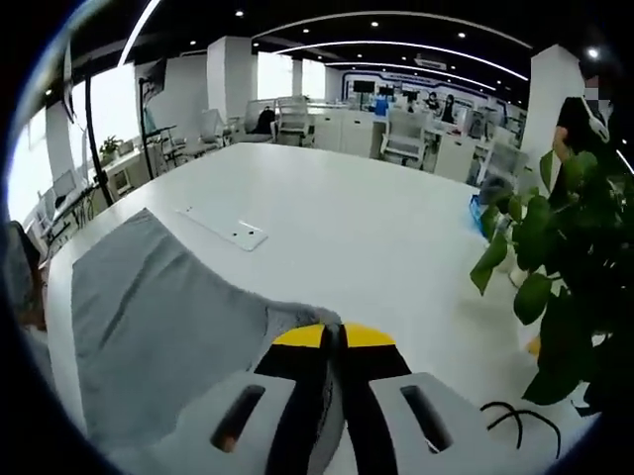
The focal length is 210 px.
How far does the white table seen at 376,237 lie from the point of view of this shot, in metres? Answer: 0.38 m
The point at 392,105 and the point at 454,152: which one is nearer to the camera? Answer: the point at 454,152
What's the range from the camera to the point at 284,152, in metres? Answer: 0.82 m
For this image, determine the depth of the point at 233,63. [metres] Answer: 2.93 m
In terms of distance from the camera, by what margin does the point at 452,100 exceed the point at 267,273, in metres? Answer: 3.72 m
